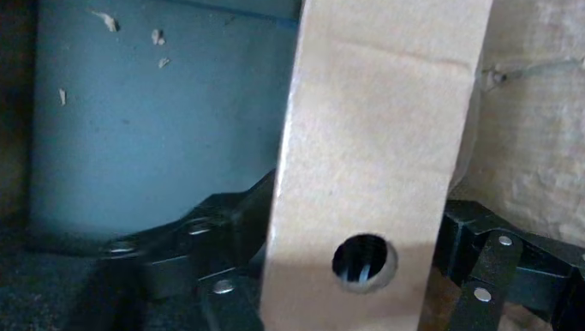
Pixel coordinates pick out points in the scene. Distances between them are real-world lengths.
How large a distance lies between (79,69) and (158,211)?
106 mm

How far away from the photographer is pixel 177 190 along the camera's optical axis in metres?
0.27

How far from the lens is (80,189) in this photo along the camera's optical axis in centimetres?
26.5

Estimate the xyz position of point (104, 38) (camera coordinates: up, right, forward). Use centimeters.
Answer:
(8.2, -12.0, 24.6)

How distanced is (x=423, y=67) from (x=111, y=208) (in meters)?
0.24

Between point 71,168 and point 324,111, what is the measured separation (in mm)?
223

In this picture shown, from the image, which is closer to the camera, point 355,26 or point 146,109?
point 355,26

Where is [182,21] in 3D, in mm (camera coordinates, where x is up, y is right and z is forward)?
(93, -71, 245)

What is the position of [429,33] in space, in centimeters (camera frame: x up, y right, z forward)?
(3.9, 4.0, 10.7)

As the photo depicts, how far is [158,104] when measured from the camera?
0.841 feet

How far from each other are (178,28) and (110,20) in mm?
42

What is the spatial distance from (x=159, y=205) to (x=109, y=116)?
6.9cm

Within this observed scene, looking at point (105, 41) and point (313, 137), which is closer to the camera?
point (313, 137)

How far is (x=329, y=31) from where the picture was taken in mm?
105

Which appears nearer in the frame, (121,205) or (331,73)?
(331,73)

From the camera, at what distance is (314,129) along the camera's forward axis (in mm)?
109

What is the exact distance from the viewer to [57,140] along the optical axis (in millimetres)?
258

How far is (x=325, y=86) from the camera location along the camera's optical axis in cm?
10.7

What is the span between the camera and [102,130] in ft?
0.85

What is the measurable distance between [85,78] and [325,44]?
0.678 feet

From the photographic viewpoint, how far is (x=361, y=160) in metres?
0.11
